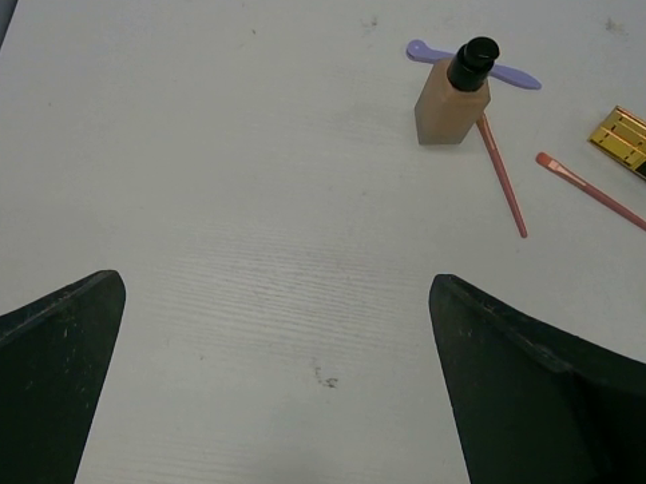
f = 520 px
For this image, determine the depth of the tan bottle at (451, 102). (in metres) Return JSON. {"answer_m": 0.322}
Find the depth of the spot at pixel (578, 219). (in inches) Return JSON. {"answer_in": 14.6}
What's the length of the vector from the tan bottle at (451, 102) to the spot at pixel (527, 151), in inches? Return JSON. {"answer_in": 3.7}
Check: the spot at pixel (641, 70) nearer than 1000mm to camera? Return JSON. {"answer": true}
